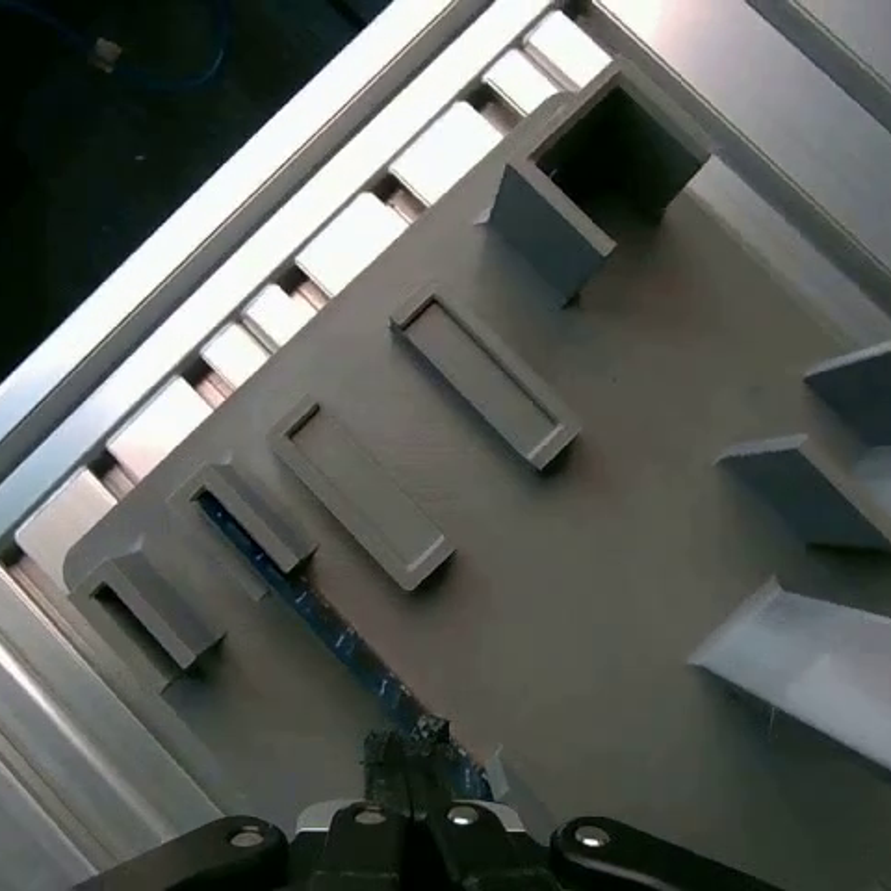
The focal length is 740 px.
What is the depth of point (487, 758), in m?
0.20
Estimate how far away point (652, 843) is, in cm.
10.6
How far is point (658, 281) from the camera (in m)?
0.21
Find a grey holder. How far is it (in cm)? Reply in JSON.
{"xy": [472, 361], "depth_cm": 19.9}
